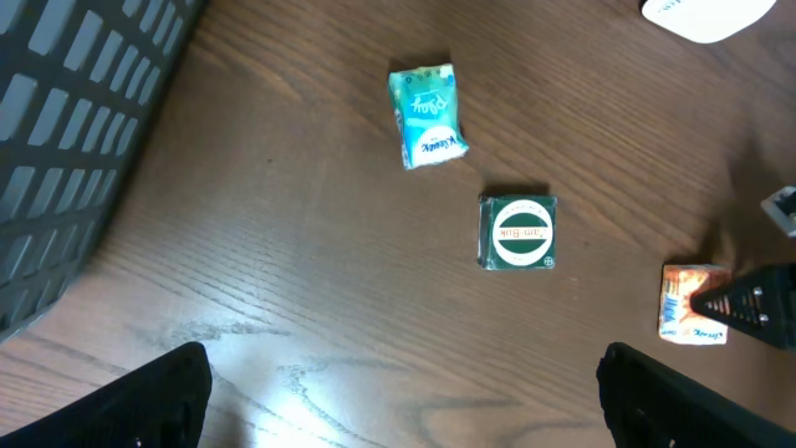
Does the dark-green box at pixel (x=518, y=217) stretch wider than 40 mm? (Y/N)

Y

